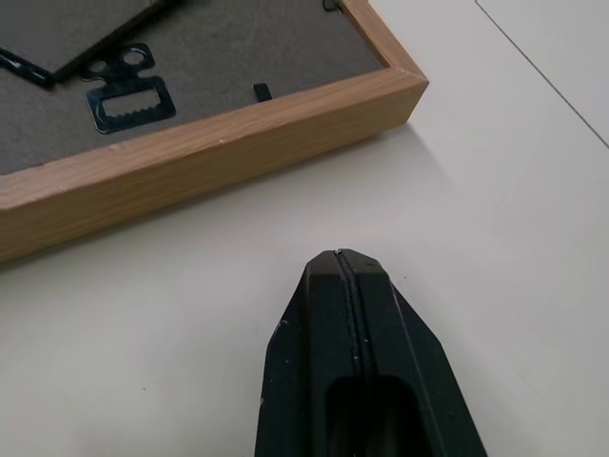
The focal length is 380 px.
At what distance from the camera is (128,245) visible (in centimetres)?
11.0

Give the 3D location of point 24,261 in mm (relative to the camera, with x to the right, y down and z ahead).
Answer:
(-77, 9, 104)

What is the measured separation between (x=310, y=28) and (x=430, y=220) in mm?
78

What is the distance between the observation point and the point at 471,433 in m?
0.054

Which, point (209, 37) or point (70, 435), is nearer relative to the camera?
point (70, 435)

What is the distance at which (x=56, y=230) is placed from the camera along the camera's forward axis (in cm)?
9.9

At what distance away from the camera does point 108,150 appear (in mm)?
98

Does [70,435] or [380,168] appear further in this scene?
[380,168]

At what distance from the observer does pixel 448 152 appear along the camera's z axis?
13.8 cm

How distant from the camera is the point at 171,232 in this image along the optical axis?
11.3cm

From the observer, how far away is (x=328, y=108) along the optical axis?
0.112 metres

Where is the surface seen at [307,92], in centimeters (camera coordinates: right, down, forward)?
(0.3, -4.1, 11.5)

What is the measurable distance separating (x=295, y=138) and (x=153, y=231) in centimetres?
5.1

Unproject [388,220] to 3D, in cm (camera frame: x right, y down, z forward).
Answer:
(2.9, -0.2, 12.3)

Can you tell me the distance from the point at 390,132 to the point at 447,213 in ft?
0.121

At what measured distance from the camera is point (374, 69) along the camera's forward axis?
0.408 feet

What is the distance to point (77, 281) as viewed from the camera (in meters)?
0.103

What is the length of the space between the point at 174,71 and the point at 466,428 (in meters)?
0.116

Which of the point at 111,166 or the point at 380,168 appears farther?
the point at 380,168

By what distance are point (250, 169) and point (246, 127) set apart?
0.049ft

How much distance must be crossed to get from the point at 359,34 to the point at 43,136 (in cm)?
10.4
